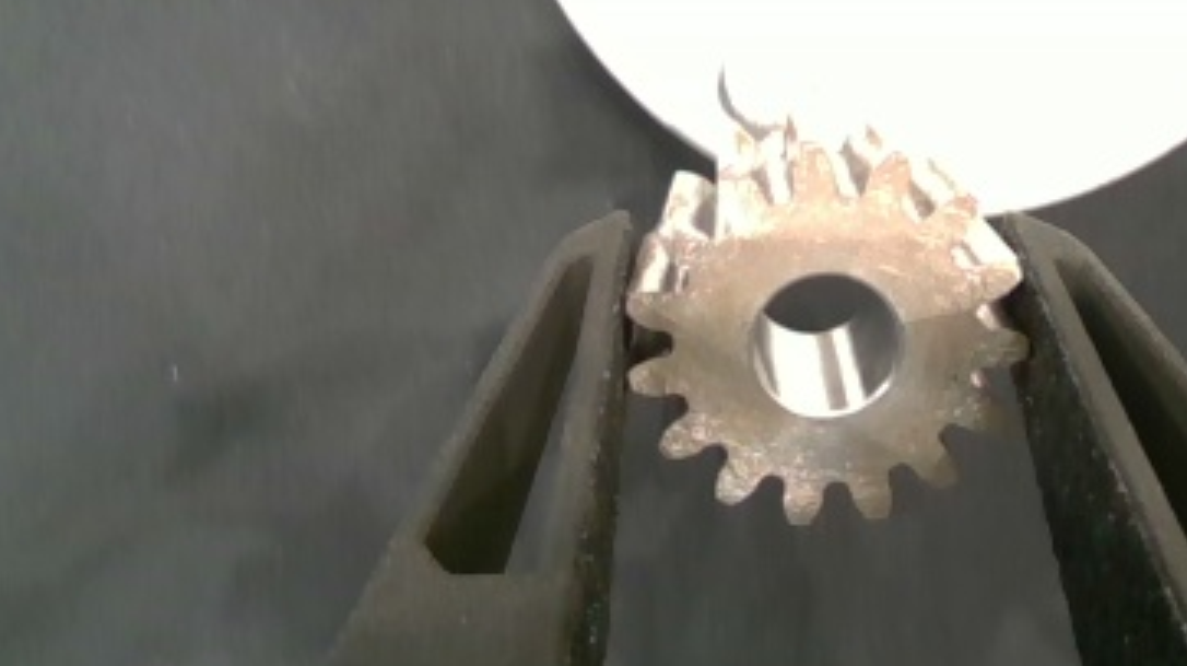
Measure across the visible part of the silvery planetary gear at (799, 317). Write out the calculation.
True size ≈ 4.1 cm
Edge pixels: (644, 240), (996, 416)
Size in pixels = √((996 − 644)² + (416 − 240)²) = 394 px
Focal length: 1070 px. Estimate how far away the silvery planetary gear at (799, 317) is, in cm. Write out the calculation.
Distance = focal length × true size / size in pixels = 1070 × 4.1 / 394 = 11.1 cm
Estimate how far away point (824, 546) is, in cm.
19.6
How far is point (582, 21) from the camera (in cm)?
17.2
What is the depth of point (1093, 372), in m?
0.093
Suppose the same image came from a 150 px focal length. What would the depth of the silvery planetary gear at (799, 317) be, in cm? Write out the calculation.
Distance = focal length × true size / size in pixels = 150 × 4.1 / 394 = 1.6 cm
